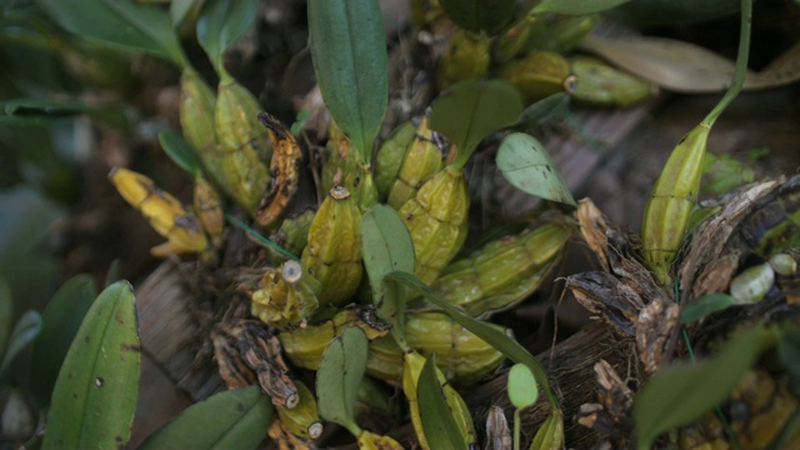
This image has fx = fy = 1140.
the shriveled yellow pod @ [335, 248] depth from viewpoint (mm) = 387
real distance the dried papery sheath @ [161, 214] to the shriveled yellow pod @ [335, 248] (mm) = 81
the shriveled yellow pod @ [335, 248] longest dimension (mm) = 40
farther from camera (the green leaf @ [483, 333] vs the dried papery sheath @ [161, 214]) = dried papery sheath
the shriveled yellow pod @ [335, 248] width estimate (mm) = 19
